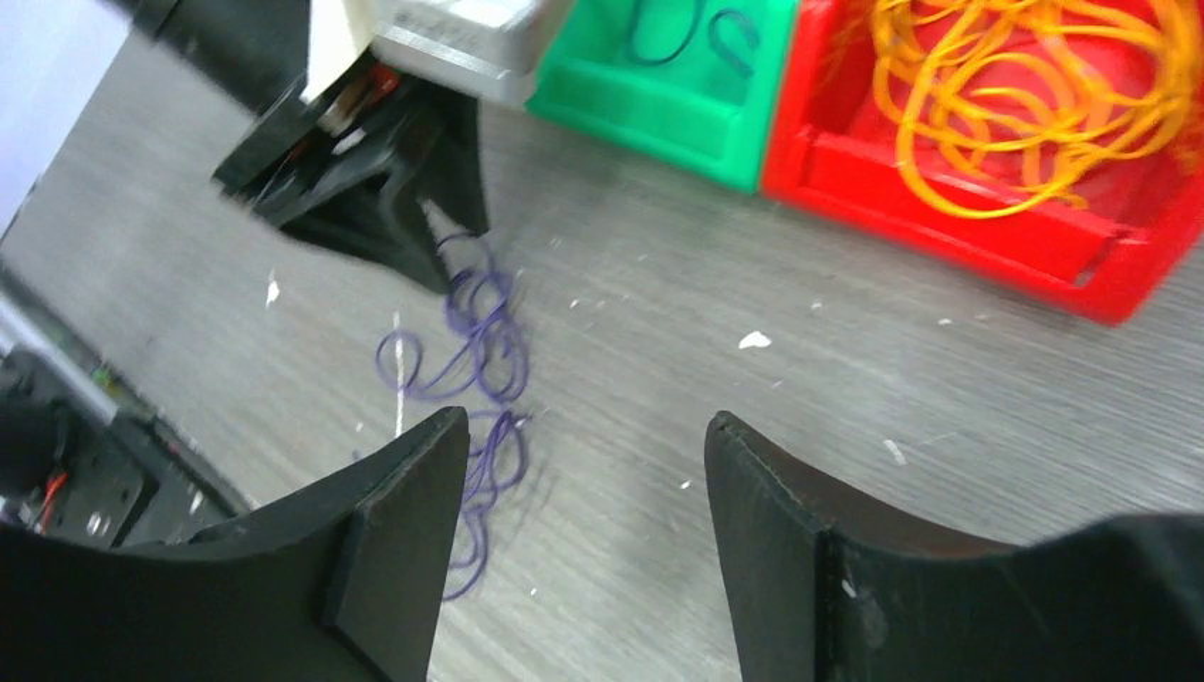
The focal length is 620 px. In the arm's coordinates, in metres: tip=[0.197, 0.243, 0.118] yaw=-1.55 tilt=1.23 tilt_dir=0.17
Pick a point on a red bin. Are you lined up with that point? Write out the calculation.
Red bin: at (1089, 256)
Where the gripper would land, going straight down: (690, 474)
Gap right in the image ≈ 0.131 m
Gap up in the image ≈ 0.050 m
Image right, in the arm's axes = (cos(yaw), sin(yaw)) = (cos(-1.55), sin(-1.55)) = (0.021, -1.000)
Image up, in the arm's axes = (-sin(yaw), cos(yaw)) = (1.000, 0.021)
Move = gap right × image right + gap up × image up = 0.131 × (0.021, -1.000) + 0.050 × (1.000, 0.021) = (0.053, -0.130) m
Goal = tip + move = (0.197, 0.243) + (0.053, -0.130) = (0.250, 0.113) m
Distance to move = √(0.053² + (-0.130)²) = 0.140 m
Lined up (within 0.02 m)? 0.140 ≥ 0.02, so no
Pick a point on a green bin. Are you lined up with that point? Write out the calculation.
Green bin: at (683, 110)
Where the gripper would land, going straight down: (690, 474)
Gap right in the image ≈ 0.017 m
Gap up in the image ≈ 0.131 m
Image right, in the arm's axes = (cos(yaw), sin(yaw)) = (cos(-1.55), sin(-1.55)) = (0.021, -1.000)
Image up, in the arm's axes = (-sin(yaw), cos(yaw)) = (1.000, 0.021)
Move = gap right × image right + gap up × image up = 0.017 × (0.021, -1.000) + 0.131 × (1.000, 0.021) = (0.131, -0.014) m
Goal = tip + move = (0.197, 0.243) + (0.131, -0.014) = (0.328, 0.229) m
Distance to move = √(0.131² + (-0.014)²) = 0.132 m
Lined up (within 0.02 m)? 0.132 ≥ 0.02, so no
